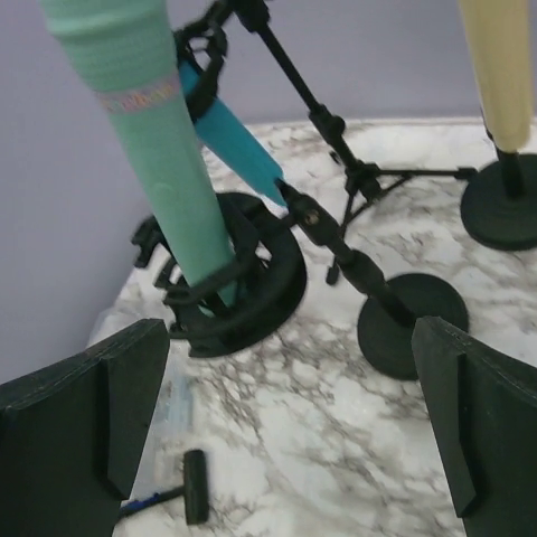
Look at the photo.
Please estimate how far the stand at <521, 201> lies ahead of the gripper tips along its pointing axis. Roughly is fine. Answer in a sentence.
Measured along the approach axis, the fingertips are short of the stand at <521, 201> by 24 centimeters.
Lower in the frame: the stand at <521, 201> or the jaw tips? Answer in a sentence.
The jaw tips are lower in the frame.
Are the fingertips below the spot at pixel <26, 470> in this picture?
No.
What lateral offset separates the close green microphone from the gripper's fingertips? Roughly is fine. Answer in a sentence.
The off-center distance of the close green microphone from the gripper centerline is 6 centimeters to the left.
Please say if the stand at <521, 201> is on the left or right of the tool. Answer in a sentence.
Aligning the TCP with the stand at <521, 201> requires a shift to the right.
